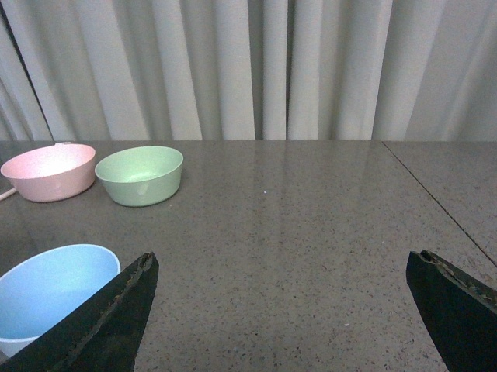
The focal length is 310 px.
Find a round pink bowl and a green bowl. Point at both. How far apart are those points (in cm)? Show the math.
Round pink bowl: pixel (60, 180), depth ≈ 40.8 cm
Green bowl: pixel (147, 186), depth ≈ 38.9 cm
Gap in the image plane ≈ 12.3 cm
Depth gap = 40.8 - 38.9 = 1.9 cm
Straight-line distance = sqrt(gap in the image plane^2 + depth gap^2) = sqrt(12.3^2 + 1.9^2) = 12.4 cm
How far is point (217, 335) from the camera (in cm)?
24.7
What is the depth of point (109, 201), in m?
0.425
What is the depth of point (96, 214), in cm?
39.9
